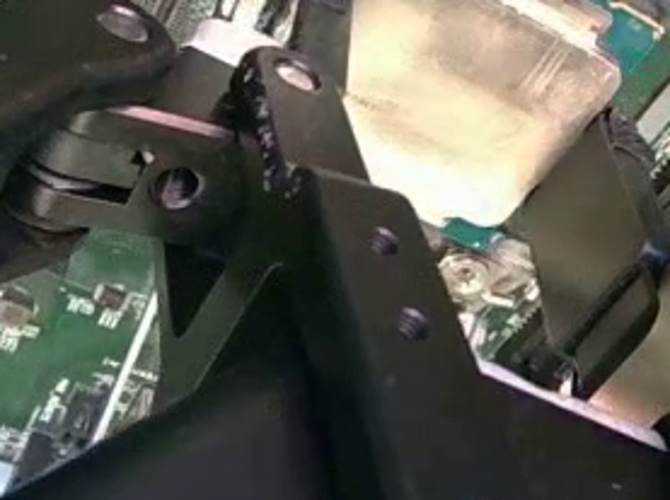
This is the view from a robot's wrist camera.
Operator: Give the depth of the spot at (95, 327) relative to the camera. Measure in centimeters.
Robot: approx. 20.4 centimeters
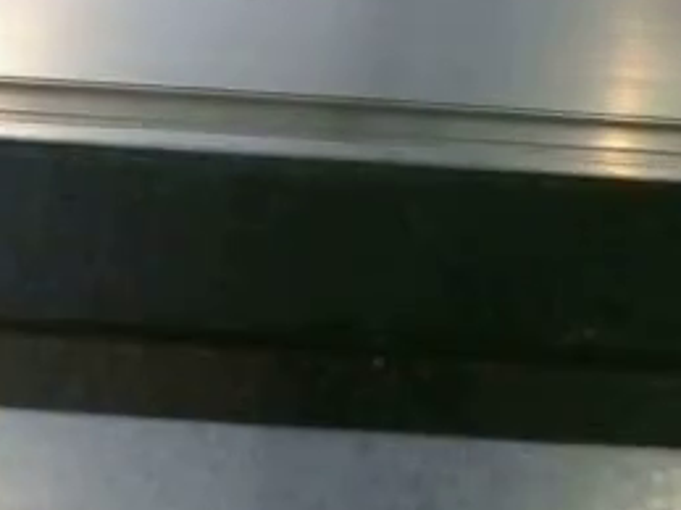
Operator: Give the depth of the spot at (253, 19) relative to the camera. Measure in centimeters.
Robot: approx. 22.7 centimeters
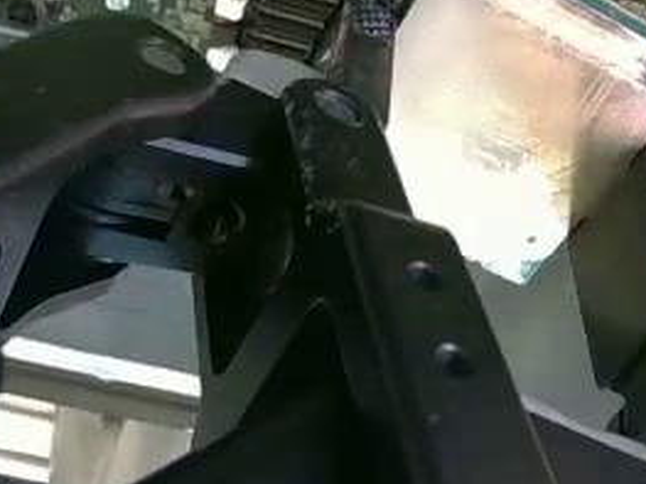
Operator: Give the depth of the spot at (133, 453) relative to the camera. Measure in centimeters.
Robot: approx. 42.7 centimeters
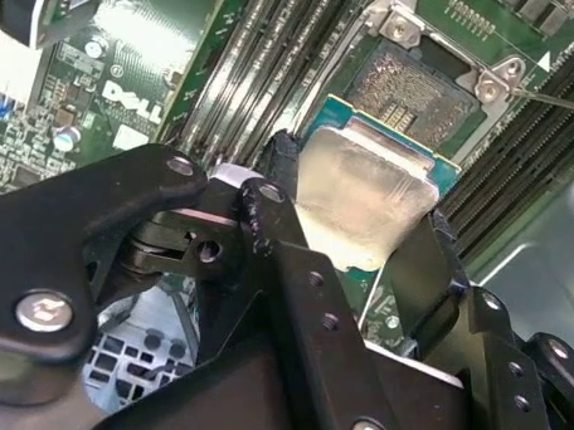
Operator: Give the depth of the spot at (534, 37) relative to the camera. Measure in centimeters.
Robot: approx. 19.3 centimeters
